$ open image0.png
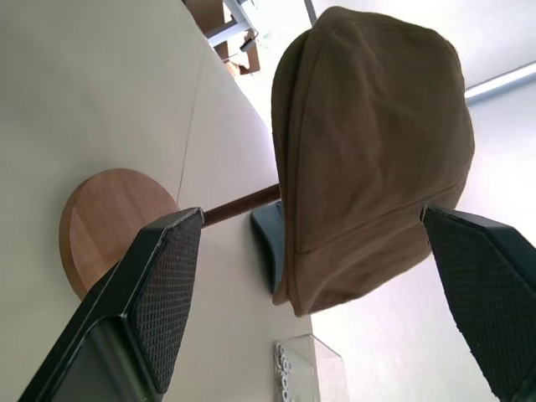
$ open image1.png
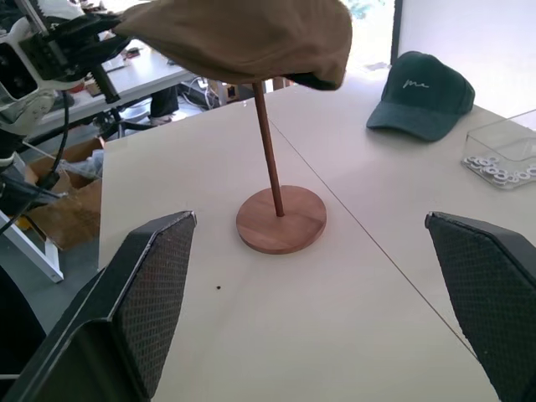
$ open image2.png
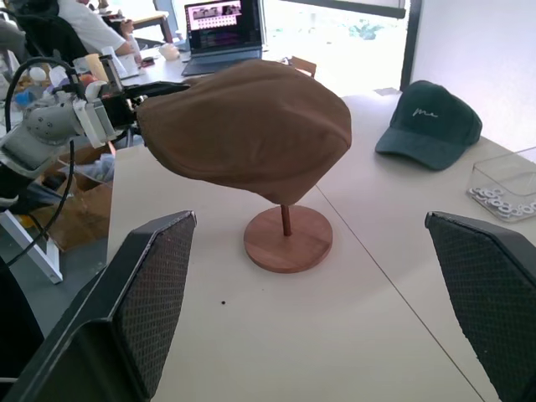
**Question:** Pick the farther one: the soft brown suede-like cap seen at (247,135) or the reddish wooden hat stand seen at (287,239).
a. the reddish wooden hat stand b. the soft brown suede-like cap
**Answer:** a

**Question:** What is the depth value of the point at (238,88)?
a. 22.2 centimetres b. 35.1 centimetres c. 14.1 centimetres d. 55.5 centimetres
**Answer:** b

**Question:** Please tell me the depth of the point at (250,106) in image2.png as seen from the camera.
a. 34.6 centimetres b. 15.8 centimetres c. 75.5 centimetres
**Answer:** a

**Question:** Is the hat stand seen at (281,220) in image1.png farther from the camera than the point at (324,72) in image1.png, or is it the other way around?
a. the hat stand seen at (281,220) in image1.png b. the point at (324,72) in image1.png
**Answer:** a

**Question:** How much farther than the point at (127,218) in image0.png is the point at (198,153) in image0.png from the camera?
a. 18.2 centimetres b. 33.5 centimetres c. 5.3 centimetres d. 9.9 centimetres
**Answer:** a

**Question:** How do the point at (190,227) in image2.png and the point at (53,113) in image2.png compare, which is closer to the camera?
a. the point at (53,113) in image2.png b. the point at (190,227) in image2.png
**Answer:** b

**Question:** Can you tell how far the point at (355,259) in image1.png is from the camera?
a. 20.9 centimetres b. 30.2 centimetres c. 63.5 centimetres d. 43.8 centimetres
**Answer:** d

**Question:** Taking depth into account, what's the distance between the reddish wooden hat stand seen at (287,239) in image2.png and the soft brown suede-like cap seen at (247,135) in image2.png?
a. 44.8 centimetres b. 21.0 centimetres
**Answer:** b

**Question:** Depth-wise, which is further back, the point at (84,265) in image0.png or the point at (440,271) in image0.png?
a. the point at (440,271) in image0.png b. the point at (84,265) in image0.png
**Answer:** b

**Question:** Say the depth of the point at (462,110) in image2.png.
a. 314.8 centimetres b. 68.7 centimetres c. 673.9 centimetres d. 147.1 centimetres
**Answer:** b

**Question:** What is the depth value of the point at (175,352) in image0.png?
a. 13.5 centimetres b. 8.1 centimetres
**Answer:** b

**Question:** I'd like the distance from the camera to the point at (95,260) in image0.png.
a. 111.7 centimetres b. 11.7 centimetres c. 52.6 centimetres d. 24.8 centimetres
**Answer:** d

